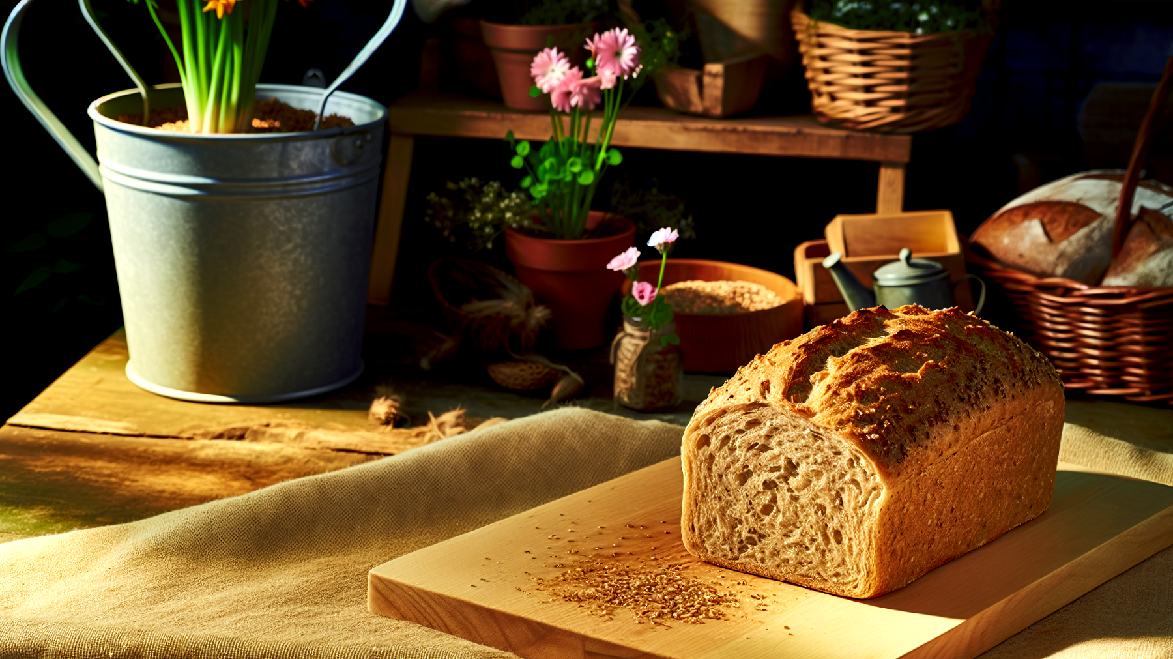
Operator: Could a parallel gripper set to 0.07 m close around the terracotta flower pot seen at column 573, row 279?
Robot: no
Operator: What depth does the camera see the terracotta flower pot seen at column 573, row 279 at in meters?
Robot: The distance from the camera to the terracotta flower pot seen at column 573, row 279 is 1.76 m.
Operator: If I'm looking through this camera, how far away is the wooden crate seen at column 874, row 253 in meters?
Robot: Looking through the camera, the wooden crate seen at column 874, row 253 is about 1.75 m away.
Operator: In the real world which is larger: the metal watering can seen at column 900, row 284 or the wooden crate seen at column 874, row 253?
Robot: Comparing the metal watering can seen at column 900, row 284 and the wooden crate seen at column 874, row 253, the one that measures more along its longest axis is the wooden crate.
Operator: Based on this photo, what's the distance between the wooden crate seen at column 874, row 253 and the terracotta flower pot seen at column 573, row 279 in meters?
Robot: distance from the wooden crate seen at column 874, row 253 to the terracotta flower pot seen at column 573, row 279 is roughly 0.29 m
